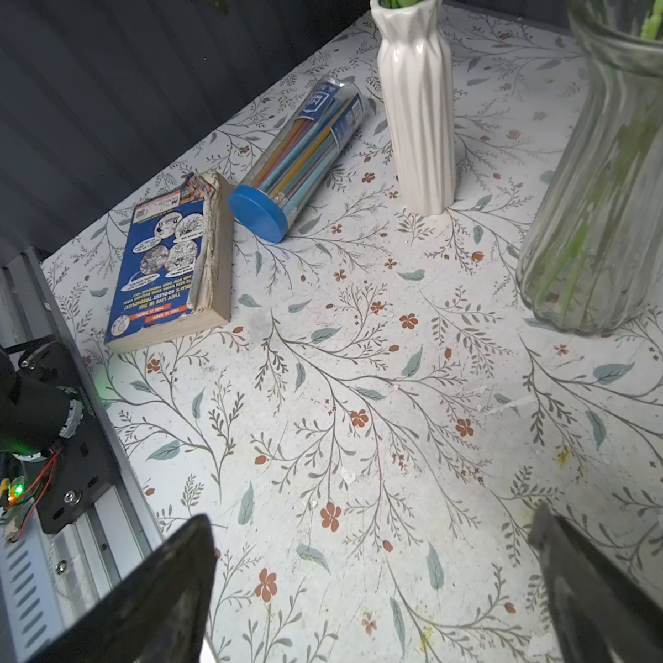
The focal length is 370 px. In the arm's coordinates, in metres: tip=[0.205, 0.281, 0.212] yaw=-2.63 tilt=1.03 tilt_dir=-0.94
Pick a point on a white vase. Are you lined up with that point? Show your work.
White vase: pixel (414, 49)
Going straight down, the gripper lands at: (439, 560)
Error right in the image ~ 0.017 m (as if seen from straight overhead; perspective puts the point's pixel left of the landing spot)
Error up in the image ~ 0.296 m
Image right, in the arm's axes = (cos(yaw), sin(yaw)) = (cos(-2.63), sin(-2.63)) = (-0.872, -0.490)
Image up, in the arm's axes = (-sin(yaw), cos(yaw)) = (0.490, -0.872)
Move = error right * image right + error up * image up = 0.017 * (-0.872, -0.490) + 0.296 * (0.490, -0.872) = (0.130, -0.266) m
Target = tip + move = (0.205, 0.281) + (0.130, -0.266) = (0.335, 0.015) m
Length of the move = sqrt(0.130**2 + (-0.266)**2) = 0.296 m
Lined up (within 0.02 m)? 0.296 >= 0.02, so no
